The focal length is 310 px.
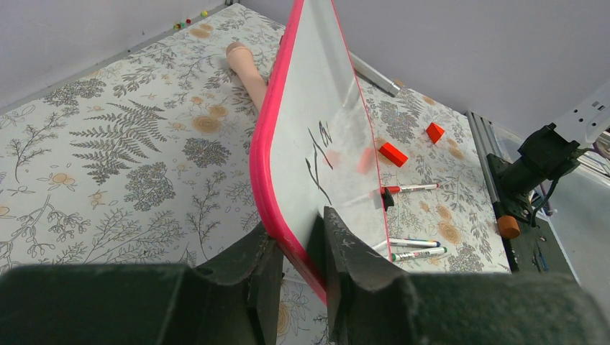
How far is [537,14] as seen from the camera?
0.705m

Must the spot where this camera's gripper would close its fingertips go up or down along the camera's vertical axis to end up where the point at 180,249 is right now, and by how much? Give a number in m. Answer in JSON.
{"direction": "down", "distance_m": 0.057}

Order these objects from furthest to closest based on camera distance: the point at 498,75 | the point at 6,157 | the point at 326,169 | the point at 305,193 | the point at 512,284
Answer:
the point at 498,75 > the point at 6,157 > the point at 326,169 > the point at 305,193 > the point at 512,284

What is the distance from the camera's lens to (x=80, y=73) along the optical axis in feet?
1.444

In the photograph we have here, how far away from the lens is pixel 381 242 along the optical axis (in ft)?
0.924

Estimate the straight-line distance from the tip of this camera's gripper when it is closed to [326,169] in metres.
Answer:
0.042

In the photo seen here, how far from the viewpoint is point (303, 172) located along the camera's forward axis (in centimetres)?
13.8

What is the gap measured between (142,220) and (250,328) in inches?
11.83

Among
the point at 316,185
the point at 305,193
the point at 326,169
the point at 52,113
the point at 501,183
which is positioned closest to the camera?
the point at 305,193

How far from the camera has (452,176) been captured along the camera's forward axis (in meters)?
0.612

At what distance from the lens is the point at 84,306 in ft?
0.102

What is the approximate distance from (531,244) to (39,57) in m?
0.801

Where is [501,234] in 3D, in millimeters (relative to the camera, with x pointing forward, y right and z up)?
(535, 341, -103)

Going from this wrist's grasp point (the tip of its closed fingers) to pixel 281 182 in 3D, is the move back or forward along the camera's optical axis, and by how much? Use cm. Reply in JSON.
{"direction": "back", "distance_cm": 3.7}

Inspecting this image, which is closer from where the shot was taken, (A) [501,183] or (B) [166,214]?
(B) [166,214]

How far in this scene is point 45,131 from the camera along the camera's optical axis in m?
0.353

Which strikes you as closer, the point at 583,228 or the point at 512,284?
the point at 512,284

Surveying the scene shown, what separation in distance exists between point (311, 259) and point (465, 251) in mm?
443

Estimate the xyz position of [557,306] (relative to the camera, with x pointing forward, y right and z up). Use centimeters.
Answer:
(3.1, 2.5, -1.3)

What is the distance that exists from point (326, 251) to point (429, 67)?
2.759 feet

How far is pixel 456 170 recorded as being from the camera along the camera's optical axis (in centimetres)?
63.3

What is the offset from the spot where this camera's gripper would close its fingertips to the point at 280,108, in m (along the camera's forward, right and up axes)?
(-0.020, -0.009, 0.047)

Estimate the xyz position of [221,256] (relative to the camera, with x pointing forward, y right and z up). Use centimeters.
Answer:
(8.8, -2.4, -2.3)

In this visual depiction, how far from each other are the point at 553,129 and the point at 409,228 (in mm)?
345

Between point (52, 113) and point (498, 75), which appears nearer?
point (52, 113)

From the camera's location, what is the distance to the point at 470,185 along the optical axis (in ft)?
2.017

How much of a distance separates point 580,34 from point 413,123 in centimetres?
44.2
